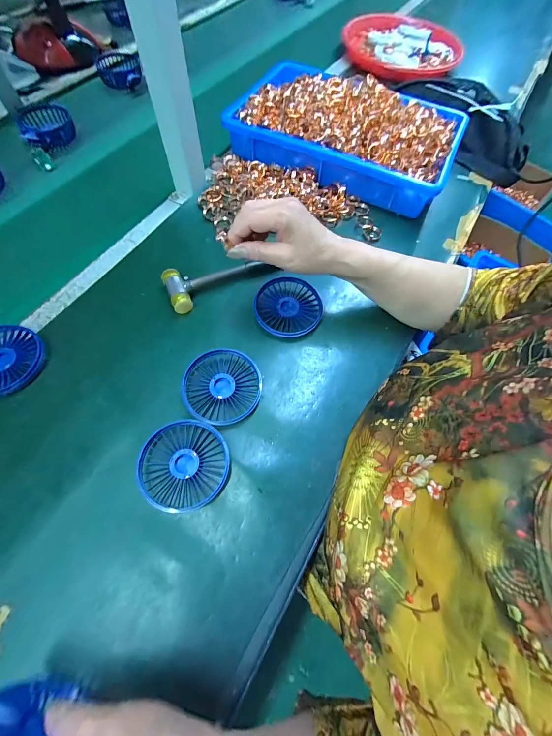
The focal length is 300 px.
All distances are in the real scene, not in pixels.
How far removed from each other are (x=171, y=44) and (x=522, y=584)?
56.8 cm

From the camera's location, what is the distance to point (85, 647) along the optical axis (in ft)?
0.835

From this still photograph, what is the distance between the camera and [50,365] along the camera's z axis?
35.6 centimetres

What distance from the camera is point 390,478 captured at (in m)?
0.235

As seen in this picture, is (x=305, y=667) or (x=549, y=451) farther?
(x=305, y=667)

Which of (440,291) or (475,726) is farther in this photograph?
(440,291)

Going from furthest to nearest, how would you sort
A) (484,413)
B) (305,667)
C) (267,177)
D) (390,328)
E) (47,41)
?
(305,667), (47,41), (267,177), (390,328), (484,413)

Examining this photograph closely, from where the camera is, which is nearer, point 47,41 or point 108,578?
point 108,578

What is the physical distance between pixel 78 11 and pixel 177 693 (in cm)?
134.2

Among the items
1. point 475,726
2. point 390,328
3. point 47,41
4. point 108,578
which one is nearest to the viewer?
point 475,726

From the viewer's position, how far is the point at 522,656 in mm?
132

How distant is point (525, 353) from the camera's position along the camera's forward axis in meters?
0.203

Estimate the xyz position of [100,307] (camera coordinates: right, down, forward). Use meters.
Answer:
(-0.230, -0.079, 0.394)

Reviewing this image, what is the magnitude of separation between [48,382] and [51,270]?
0.268 metres

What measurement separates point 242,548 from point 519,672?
0.212 meters

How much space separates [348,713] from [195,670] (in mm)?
130

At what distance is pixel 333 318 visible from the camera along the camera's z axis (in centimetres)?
40.6

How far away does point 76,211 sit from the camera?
51.1 centimetres

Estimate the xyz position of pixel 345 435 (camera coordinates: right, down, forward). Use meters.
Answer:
(0.077, 0.075, 0.336)

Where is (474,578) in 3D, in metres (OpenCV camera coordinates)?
(0.104, 0.111, 0.159)

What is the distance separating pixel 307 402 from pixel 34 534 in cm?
29.5

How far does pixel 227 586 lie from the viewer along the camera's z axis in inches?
10.83

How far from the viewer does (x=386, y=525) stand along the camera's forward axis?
221 millimetres
